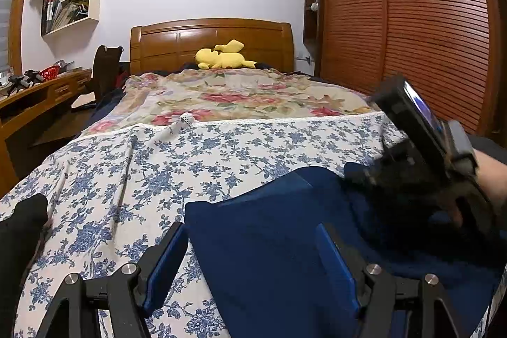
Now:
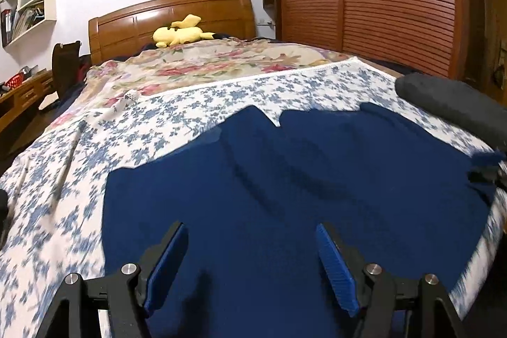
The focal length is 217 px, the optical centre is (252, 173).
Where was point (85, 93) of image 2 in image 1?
[125, 102]
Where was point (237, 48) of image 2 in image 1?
[279, 82]
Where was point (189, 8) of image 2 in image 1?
[232, 33]
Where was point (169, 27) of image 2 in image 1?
[212, 49]
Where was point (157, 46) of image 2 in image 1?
[199, 67]
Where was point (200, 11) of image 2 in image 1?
[242, 36]
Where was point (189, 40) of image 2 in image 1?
[231, 65]
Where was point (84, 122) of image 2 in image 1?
[135, 138]
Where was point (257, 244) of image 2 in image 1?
hidden
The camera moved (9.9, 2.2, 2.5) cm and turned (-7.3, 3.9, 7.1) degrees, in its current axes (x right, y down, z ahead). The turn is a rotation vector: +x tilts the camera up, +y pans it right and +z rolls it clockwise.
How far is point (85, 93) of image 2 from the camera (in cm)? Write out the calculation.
In image 1: (125, 102)
Lens distortion: too large to triangulate
Depth ≈ 80.2 cm
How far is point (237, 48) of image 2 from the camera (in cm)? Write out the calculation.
In image 1: (279, 82)
Lens distortion: too large to triangulate
Depth ≈ 125.3 cm
